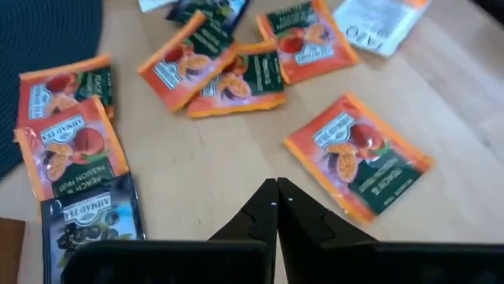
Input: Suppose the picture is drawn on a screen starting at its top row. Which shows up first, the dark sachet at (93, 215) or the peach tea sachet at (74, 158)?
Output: The peach tea sachet.
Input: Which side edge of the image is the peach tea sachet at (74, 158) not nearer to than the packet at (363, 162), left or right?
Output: Right.
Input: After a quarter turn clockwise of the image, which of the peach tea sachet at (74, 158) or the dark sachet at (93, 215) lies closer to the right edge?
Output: The peach tea sachet.
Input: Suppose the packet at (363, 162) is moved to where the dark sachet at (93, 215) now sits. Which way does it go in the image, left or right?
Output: Left.
